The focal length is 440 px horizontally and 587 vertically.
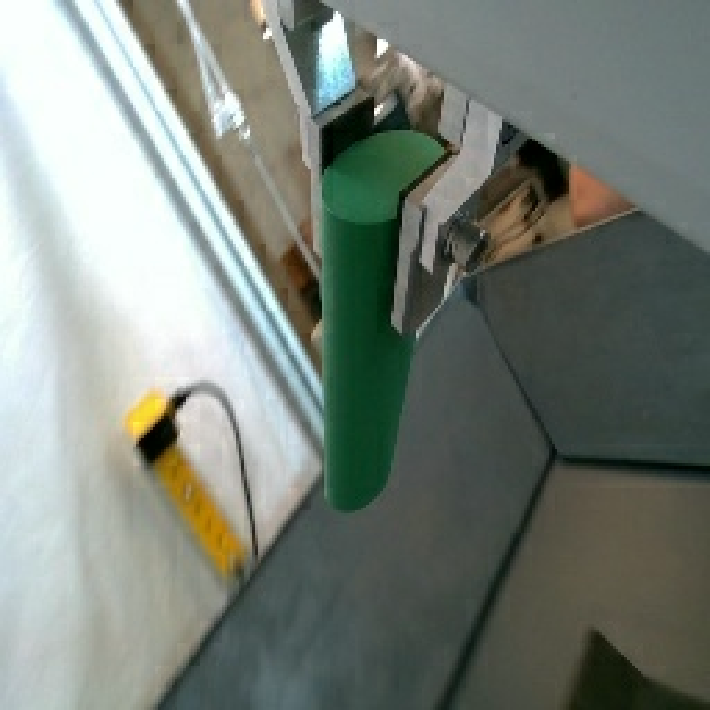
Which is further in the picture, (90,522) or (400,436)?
(400,436)

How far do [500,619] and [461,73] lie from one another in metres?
0.447

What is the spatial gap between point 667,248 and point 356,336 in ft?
1.500

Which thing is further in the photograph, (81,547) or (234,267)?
(234,267)

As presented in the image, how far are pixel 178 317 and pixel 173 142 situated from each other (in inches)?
6.43

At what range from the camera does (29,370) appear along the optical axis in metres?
0.444

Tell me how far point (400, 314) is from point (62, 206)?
1.631ft

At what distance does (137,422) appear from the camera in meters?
0.432

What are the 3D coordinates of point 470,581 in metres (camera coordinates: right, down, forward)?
(0.131, 0.177, 0.458)

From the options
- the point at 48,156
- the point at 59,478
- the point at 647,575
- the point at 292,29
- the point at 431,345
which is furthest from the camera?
the point at 431,345

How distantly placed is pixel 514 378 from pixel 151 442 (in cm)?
45.7

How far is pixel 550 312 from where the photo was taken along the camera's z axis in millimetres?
556

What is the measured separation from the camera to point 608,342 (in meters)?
0.487

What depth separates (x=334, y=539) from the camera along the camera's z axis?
18.82 inches

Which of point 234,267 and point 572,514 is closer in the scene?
point 572,514

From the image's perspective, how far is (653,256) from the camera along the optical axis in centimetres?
45.7

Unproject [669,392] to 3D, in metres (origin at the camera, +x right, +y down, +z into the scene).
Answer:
(0.322, 0.026, 0.429)

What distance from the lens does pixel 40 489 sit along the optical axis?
0.434 meters

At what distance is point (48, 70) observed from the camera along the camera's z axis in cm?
49.1

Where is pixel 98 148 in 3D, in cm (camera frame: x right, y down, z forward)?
(-29.0, -18.4, 50.3)

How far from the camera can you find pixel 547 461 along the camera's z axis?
53.1cm

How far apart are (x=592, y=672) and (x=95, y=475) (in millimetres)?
483

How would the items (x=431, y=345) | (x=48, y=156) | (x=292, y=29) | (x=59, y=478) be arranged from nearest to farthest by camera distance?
(x=292, y=29) < (x=59, y=478) < (x=48, y=156) < (x=431, y=345)
